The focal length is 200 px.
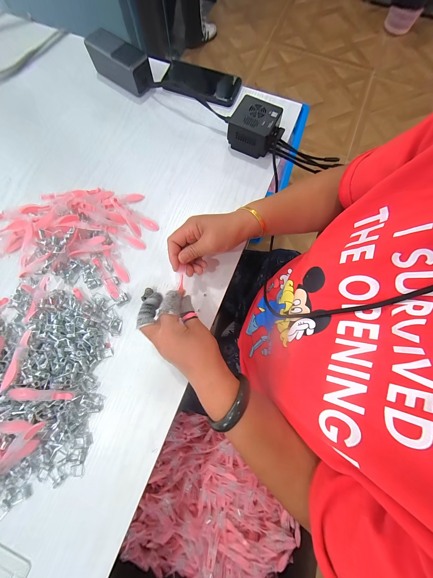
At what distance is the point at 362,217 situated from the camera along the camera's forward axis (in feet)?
0.747

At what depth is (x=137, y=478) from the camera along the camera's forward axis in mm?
277

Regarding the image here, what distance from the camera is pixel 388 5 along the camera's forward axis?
146.0cm

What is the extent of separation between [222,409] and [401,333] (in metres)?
0.193

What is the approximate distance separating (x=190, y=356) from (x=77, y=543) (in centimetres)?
27.7

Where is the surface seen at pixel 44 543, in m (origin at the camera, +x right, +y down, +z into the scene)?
(-0.214, 0.316, 0.255)

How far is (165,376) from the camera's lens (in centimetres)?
30.9

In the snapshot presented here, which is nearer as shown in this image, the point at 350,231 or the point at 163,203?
the point at 350,231

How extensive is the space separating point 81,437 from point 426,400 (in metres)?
0.384

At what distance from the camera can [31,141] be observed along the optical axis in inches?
16.27

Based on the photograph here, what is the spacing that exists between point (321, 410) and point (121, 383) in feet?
0.874

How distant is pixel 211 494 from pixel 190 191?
0.744 metres

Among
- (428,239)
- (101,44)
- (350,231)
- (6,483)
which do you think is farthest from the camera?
(101,44)

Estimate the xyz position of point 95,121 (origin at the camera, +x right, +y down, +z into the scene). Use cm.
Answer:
(-24.7, -34.2, 41.9)

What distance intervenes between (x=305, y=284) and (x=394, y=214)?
11.3cm

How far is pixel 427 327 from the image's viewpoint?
155 mm

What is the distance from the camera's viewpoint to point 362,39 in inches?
57.74

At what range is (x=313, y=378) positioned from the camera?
0.215 m

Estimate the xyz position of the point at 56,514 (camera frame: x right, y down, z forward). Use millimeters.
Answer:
(-205, 288, 263)

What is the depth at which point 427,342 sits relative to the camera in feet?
0.493

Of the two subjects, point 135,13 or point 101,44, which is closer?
point 101,44

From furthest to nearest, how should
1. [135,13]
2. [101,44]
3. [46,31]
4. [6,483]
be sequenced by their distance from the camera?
[135,13] → [46,31] → [101,44] → [6,483]

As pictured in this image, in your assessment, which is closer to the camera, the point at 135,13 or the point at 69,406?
the point at 69,406
